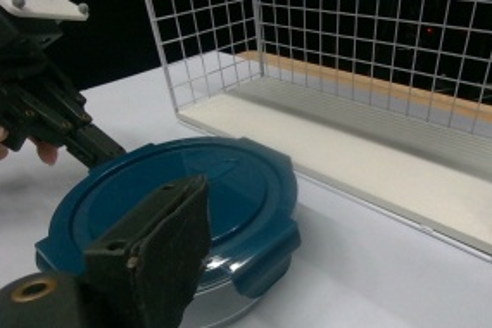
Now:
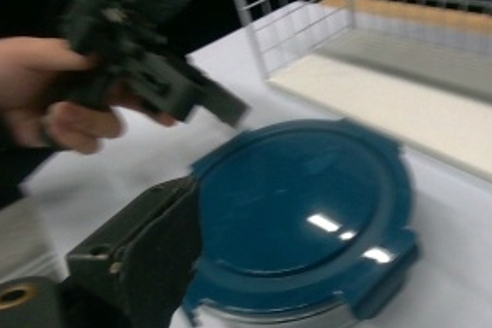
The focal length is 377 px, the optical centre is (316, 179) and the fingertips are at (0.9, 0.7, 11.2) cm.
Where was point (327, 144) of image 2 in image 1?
[225, 156]
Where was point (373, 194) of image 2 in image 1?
[261, 195]
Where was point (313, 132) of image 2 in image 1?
[214, 146]
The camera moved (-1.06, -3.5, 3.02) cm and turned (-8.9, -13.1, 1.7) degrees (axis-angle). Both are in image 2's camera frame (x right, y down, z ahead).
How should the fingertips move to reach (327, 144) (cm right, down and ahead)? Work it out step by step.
Same point in image 1: (225, 156)
Lens distortion: small
Without the rotation = (225, 156) rotated by (8.9, 13.1, -1.7) degrees = (311, 99)
Parallax in y = 99 - 144 = -45 px
Pixels from centre = 99 - 179 = -80 px
Depth = (focal length * move down - pixels from centre * move ahead) / parallax = (377 * (-3.5) - (-80) * 3.02) / (-45) = (-1319.5 - (-241.6)) / (-45) = -1077.9 / (-45) = 24.0 cm
Right of the camera = (x - centre x) * depth / focal length = (327 - 316) * 24.0 / 377 = 0.7 cm
Down from the camera = (y - centre y) * depth / focal length = (144 - 179) * 24.0 / 377 = -2.2 cm
From the fingertips = (right, down, depth) - fingertips = (0.7, -2.2, 24.0) - (0.9, 0.7, 11.2) = (-0.2, -2.9, 12.8) cm
Between the fingers? no
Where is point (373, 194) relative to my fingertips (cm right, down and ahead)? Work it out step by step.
Same point in image 1: (261, 195)
Lens distortion: small
Without the rotation = (261, 195) rotated by (8.9, 13.1, -1.7) degrees = (347, 136)
Parallax in y = 136 - 194 = -58 px
Pixels from centre = 136 - 179 = -43 px
Depth = (focal length * move down - pixels from centre * move ahead) / parallax = (377 * (-3.5) - (-43) * 3.02) / (-58) = (-1319.5 - (-129.86)) / (-58) = -1189.64 / (-58) = 20.5 cm
Right of the camera = (x - centre x) * depth / focal length = (373 - 316) * 20.5 / 377 = 3.1 cm
Down from the camera = (y - centre y) * depth / focal length = (194 - 179) * 20.5 / 377 = 0.8 cm
From the fingertips = (right, down, depth) - fingertips = (3.1, 0.8, 20.5) - (0.9, 0.7, 11.2) = (2.2, 0.1, 9.3) cm
Between the fingers? no
